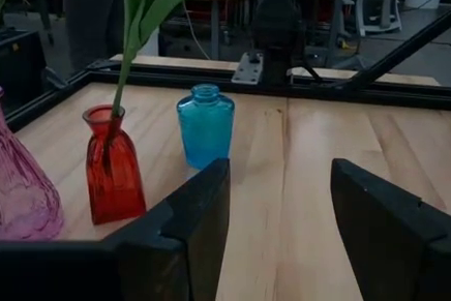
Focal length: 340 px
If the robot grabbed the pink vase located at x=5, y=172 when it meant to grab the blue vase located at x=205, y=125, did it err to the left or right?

Left.

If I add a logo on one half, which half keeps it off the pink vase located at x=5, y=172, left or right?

Right.

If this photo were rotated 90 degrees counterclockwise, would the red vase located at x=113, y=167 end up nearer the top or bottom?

Bottom.

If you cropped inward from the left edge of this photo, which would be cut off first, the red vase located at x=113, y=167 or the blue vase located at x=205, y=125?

The red vase.

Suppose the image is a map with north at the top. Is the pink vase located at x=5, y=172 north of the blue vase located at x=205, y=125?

No.

